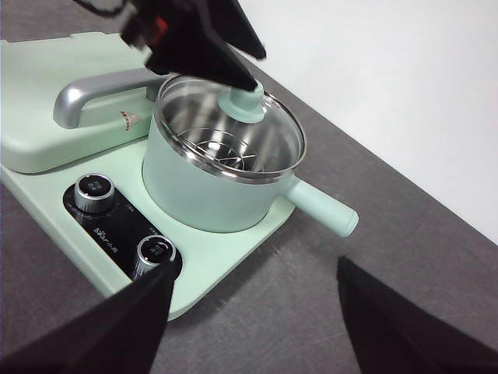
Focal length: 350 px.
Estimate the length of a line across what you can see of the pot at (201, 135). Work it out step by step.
Actual size ≈ 14.4 cm
Edges: (246, 227), (262, 88)
Apparent size = √((262 − 246)² + (227 − 88)²) = 140 px
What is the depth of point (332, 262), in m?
0.474
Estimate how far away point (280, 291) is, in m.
0.412
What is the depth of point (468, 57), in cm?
58.6
